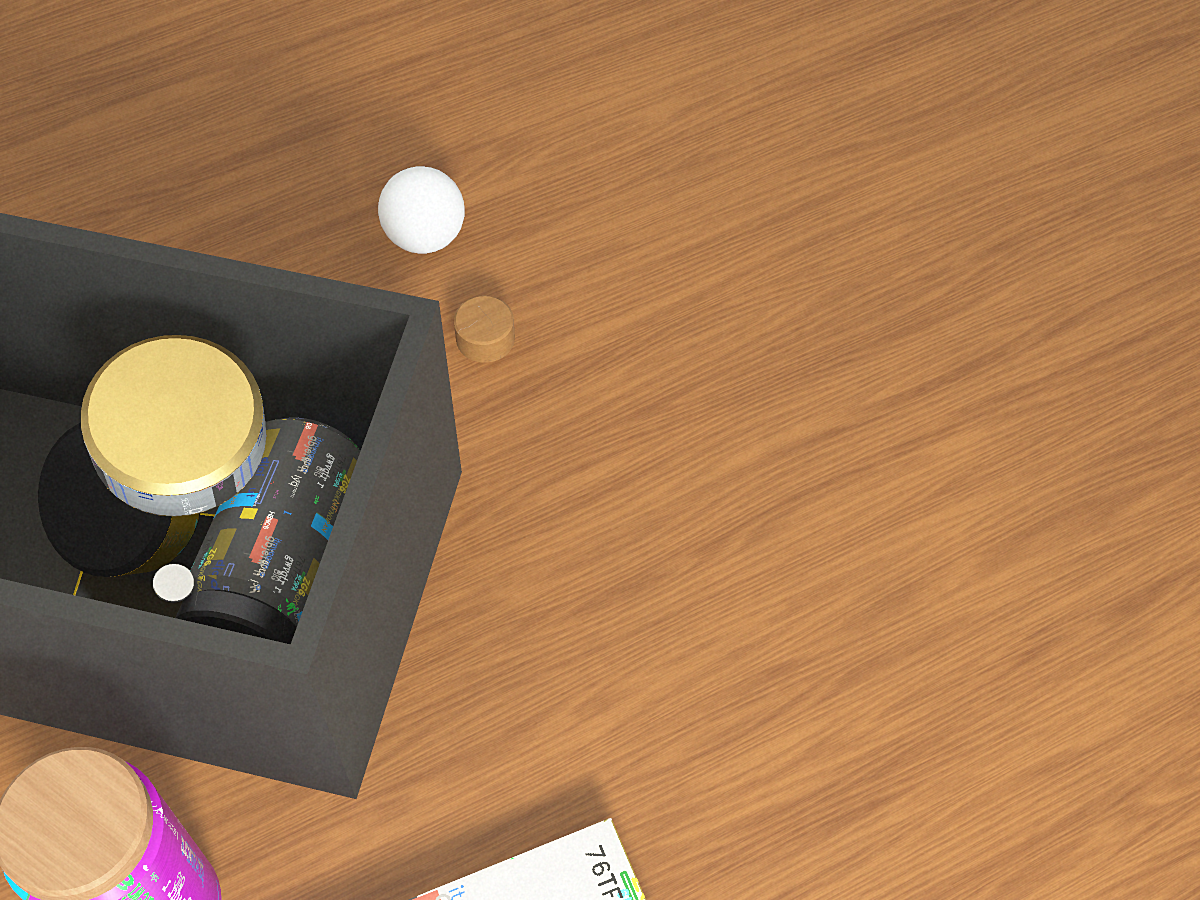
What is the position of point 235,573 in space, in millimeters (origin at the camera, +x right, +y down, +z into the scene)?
(-172, 58, 746)

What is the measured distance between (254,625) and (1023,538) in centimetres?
43.5

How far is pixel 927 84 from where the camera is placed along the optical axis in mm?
1075

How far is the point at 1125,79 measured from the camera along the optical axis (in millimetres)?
1079

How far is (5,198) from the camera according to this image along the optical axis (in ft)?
3.34

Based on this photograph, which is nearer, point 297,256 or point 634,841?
point 634,841

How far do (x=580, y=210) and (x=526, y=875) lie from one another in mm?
435

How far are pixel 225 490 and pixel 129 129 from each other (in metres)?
0.39

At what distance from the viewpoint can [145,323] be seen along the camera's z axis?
0.83 m

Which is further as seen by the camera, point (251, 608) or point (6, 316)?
point (6, 316)

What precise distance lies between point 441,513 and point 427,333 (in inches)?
6.04

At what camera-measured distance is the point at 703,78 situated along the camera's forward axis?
3.529ft

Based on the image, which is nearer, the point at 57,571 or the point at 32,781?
the point at 32,781

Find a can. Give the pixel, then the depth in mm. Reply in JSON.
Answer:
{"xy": [174, 425], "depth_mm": 754}

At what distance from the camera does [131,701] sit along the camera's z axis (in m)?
0.77

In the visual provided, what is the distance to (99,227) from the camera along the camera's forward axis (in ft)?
3.30

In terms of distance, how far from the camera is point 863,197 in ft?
3.36

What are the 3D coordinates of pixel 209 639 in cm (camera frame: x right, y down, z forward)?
(-16.8, 8.1, 68.2)
